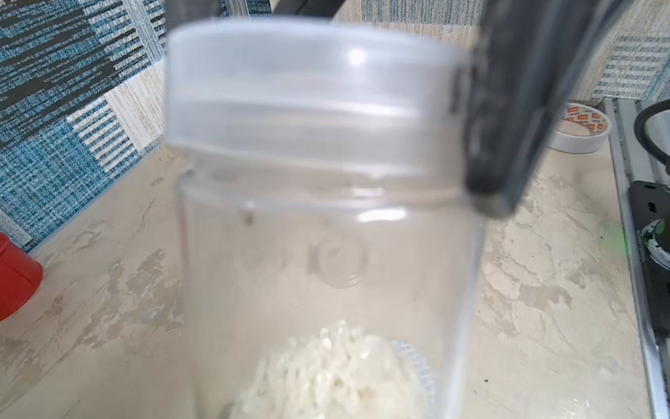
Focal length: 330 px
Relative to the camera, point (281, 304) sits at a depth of 7 centimetres.
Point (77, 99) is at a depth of 50 centimetres.
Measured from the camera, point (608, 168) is 43 centimetres away.
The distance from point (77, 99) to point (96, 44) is 9 centimetres.
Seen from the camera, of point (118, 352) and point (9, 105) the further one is point (9, 105).
